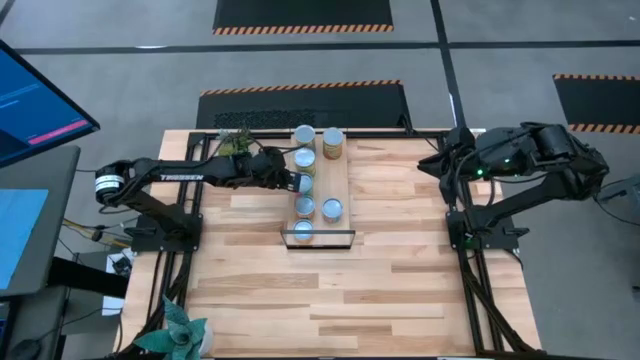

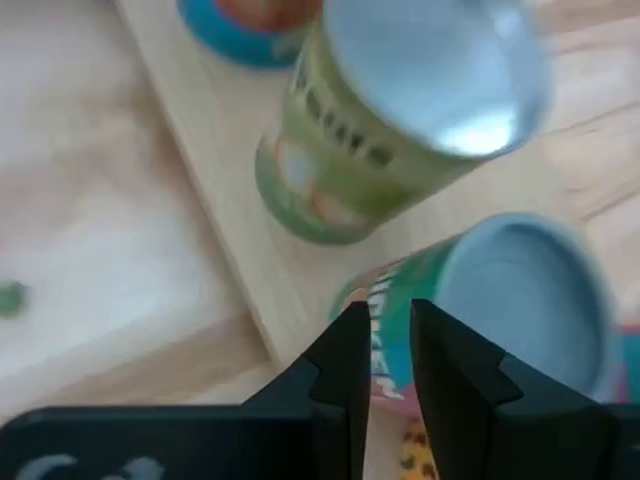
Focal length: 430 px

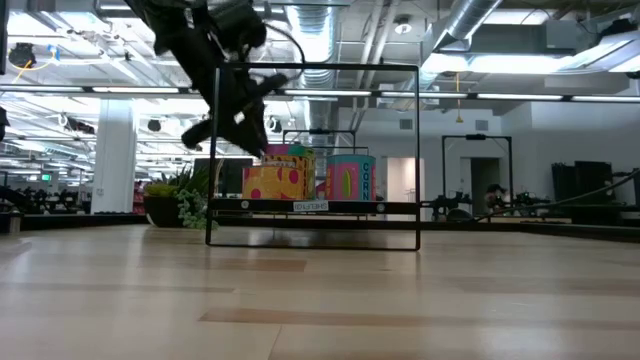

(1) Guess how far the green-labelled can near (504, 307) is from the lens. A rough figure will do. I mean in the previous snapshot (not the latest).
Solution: ~5 inches
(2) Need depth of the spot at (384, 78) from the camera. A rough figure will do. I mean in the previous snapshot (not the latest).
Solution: ~4 inches
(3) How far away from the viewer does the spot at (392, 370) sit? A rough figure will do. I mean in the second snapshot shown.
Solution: ~5 inches
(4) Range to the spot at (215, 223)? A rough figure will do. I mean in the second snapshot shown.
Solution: ~7 inches
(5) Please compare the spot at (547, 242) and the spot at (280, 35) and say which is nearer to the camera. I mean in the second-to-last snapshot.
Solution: the spot at (547, 242)
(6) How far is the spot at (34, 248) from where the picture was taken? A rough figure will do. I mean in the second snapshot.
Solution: ~8 inches
